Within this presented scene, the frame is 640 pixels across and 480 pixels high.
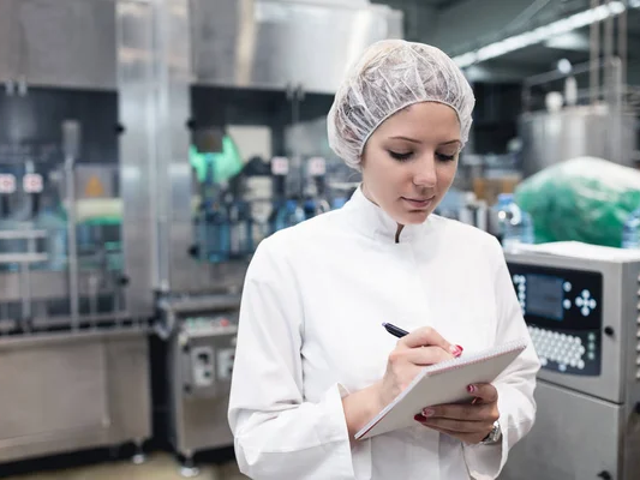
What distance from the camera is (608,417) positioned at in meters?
1.37

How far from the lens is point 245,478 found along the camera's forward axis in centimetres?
287

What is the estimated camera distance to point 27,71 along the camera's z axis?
9.23ft

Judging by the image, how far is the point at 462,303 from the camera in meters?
1.05

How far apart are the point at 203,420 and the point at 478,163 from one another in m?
4.34

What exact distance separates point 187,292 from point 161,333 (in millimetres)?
230

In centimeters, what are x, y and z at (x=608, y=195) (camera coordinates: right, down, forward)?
(85, -13, 185)

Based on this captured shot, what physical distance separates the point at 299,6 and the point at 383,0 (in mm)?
1306

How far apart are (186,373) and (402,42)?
2.10 m

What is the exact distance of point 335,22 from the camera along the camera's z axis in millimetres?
3261

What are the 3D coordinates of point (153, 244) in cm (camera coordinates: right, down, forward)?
(-84, 2, 316)

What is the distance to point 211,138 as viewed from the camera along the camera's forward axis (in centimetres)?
305

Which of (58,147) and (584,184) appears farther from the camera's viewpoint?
(58,147)

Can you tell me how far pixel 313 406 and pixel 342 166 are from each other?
2.35 metres

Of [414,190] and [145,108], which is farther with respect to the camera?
[145,108]

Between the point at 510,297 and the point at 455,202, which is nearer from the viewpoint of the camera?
the point at 510,297

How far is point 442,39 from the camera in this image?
5.82 meters

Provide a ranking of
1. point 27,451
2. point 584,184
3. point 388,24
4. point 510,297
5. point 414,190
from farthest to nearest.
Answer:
point 388,24 → point 27,451 → point 584,184 → point 510,297 → point 414,190

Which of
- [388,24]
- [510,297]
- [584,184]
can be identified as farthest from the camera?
[388,24]

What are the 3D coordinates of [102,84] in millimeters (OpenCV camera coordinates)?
(-1027, -735, 2948)

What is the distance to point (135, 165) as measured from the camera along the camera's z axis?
311 cm

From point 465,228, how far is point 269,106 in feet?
7.34

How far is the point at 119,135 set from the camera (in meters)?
3.06
